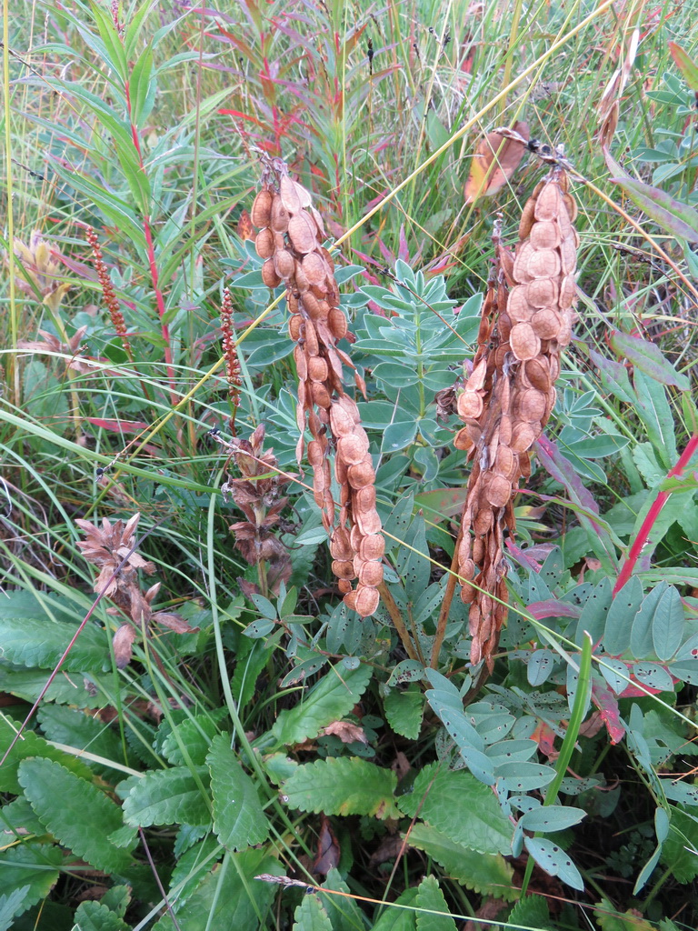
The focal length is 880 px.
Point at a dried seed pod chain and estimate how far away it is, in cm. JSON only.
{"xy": [511, 394], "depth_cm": 19.5}
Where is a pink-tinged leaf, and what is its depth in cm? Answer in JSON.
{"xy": [648, 359], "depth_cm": 20.6}
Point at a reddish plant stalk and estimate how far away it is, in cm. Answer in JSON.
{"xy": [153, 257], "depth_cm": 32.0}
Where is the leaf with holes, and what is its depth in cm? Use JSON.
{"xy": [622, 617], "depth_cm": 24.0}
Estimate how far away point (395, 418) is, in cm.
29.0
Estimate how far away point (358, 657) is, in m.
0.282
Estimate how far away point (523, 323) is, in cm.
18.2
